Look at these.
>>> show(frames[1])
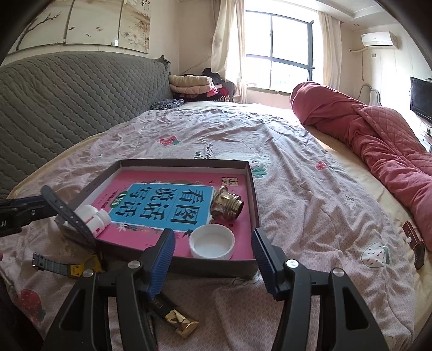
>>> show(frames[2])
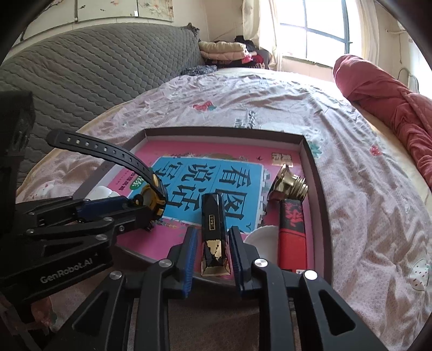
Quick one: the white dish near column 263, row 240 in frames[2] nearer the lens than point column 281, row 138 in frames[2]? Yes.
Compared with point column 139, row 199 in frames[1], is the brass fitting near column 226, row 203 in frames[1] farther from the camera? No.
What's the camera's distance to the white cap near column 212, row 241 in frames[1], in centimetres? 18.0 cm.
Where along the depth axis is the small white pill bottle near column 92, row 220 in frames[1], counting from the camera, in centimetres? 18.2 cm.
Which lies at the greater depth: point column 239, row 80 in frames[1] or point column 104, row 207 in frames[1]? Point column 239, row 80 in frames[1].
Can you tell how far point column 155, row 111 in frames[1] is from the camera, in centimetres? 97.1 cm.
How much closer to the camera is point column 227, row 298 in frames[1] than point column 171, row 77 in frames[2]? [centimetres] 87.4 cm.
